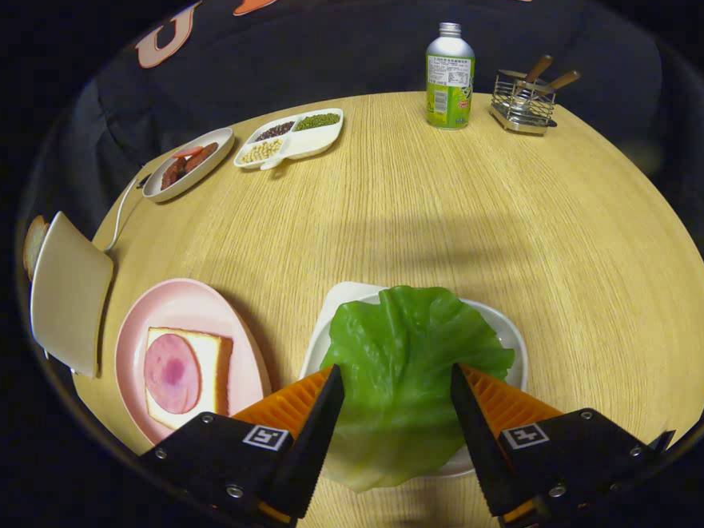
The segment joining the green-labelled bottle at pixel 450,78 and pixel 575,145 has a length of 226 mm.
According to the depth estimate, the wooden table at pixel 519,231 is 196 mm from the camera.
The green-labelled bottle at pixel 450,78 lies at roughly 227 mm from the camera.
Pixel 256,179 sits 317 mm from the camera.
